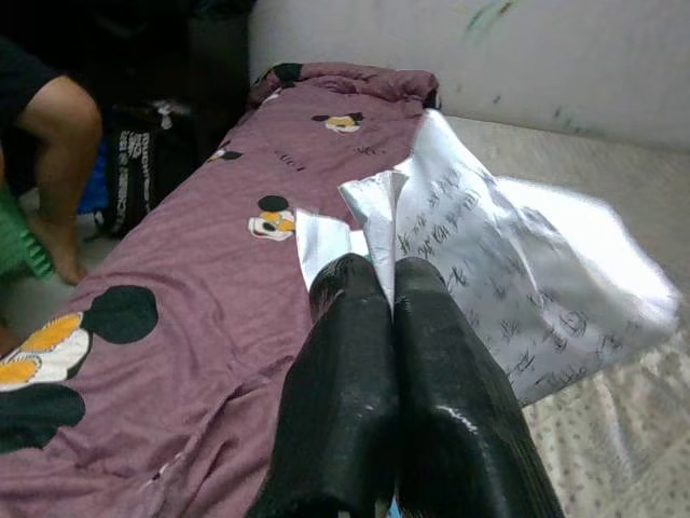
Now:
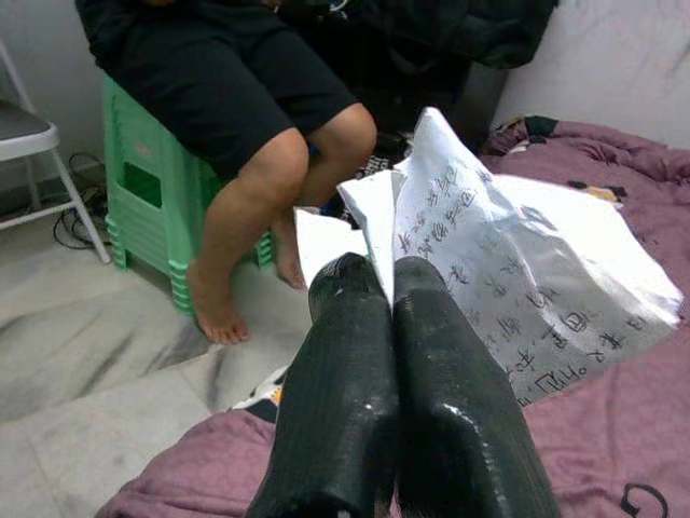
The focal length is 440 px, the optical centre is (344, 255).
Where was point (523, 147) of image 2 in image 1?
[275, 94]
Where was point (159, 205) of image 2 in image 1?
out of view
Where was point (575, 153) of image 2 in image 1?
[321, 91]
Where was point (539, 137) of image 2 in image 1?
[289, 82]
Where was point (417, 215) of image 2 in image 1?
moved
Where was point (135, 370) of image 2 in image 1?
out of view
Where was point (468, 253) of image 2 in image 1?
moved
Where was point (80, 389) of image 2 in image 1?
out of view
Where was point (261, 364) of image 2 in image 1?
hidden
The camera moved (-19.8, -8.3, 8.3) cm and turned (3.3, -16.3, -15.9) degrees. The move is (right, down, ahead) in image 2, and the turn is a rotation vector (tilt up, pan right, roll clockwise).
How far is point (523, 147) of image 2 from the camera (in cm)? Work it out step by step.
Same point in image 1: (275, 94)
Lens distortion: small
With the camera's turn undone = (275, 94) rotated by (-3.3, 16.3, 15.9) degrees = (443, 125)
Parallax in x = 443 - 523 = -80 px
Pixels from centre = 443 - 344 = 99 px
Depth = (focal length · move right - pixels from centre · move ahead) / parallax = (440 · (-19.8) - 99 · 8.3) / (-80) = (-8712 - 821.7) / (-80) = -9533.7 / (-80) = 119.2 cm
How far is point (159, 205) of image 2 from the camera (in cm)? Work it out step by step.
Same point in image 1: out of view, so can't triangulate
Depth ≈ 107.3 cm
